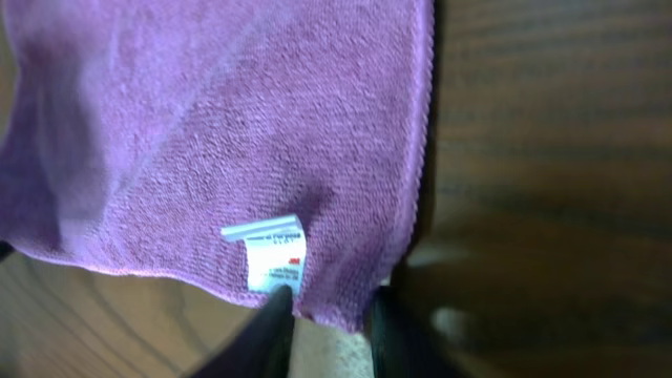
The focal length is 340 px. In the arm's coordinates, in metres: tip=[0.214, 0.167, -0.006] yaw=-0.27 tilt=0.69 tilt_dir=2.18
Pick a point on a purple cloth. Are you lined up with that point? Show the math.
Purple cloth: at (213, 114)
Where the gripper would land if it went straight down: (332, 312)
Error right in the picture ~ -0.054 m
Error up in the picture ~ 0.061 m
Picture right, in the arm's axes = (cos(yaw), sin(yaw)) = (cos(-0.27), sin(-0.27)) = (0.964, -0.267)
Picture up, in the arm's axes = (-sin(yaw), cos(yaw)) = (0.267, 0.964)
Move = error right * picture right + error up * picture up = -0.054 * (0.964, -0.267) + 0.061 * (0.267, 0.964) = (-0.036, 0.073) m
Goal = tip + move = (0.214, 0.167) + (-0.036, 0.073) = (0.178, 0.240) m
Length of the move = sqrt((-0.036)**2 + 0.073**2) = 0.081 m
Lined up (within 0.02 m)? 0.081 >= 0.02, so no
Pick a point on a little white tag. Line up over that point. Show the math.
Little white tag: at (274, 236)
Where the gripper would land if it went straight down: (332, 312)
Error right in the picture ~ -0.025 m
Error up in the picture ~ 0.018 m
Picture right, in the arm's axes = (cos(yaw), sin(yaw)) = (cos(-0.27), sin(-0.27)) = (0.964, -0.267)
Picture up, in the arm's axes = (-sin(yaw), cos(yaw)) = (0.267, 0.964)
Move = error right * picture right + error up * picture up = -0.025 * (0.964, -0.267) + 0.018 * (0.267, 0.964) = (-0.019, 0.024) m
Goal = tip + move = (0.214, 0.167) + (-0.019, 0.024) = (0.195, 0.191) m
Length of the move = sqrt((-0.019)**2 + 0.024**2) = 0.031 m
Lined up before the move (within 0.02 m)? 0.031 >= 0.02, so no
